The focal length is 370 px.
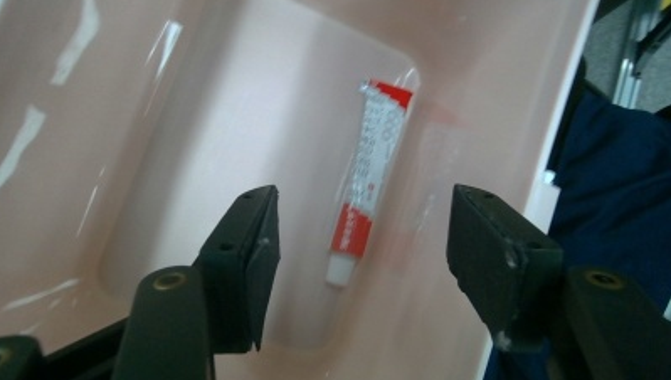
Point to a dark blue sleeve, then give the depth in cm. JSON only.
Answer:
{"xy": [619, 182], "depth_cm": 31.4}

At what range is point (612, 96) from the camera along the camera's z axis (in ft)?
3.74

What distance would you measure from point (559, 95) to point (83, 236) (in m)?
0.23

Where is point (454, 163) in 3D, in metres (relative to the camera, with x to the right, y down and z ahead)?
(0.057, -0.013, 0.177)

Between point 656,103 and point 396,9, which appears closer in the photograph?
point 396,9

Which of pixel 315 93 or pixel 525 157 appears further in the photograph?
pixel 315 93

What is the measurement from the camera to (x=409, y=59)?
0.24m

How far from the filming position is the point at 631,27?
3.834 ft

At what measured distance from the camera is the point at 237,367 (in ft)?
0.72

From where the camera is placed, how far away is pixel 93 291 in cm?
20.0

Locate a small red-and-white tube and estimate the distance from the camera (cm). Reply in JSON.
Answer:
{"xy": [365, 185], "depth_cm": 22.5}

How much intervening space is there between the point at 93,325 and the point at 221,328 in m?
0.17

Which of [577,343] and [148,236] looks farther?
[148,236]

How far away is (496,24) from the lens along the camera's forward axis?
16.9cm

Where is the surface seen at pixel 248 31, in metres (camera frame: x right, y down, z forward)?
(-0.053, -0.096, 0.220)

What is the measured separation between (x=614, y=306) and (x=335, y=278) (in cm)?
17.5

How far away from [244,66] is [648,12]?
59.64 inches

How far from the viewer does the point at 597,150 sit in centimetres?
32.4

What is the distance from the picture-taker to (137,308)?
60 millimetres
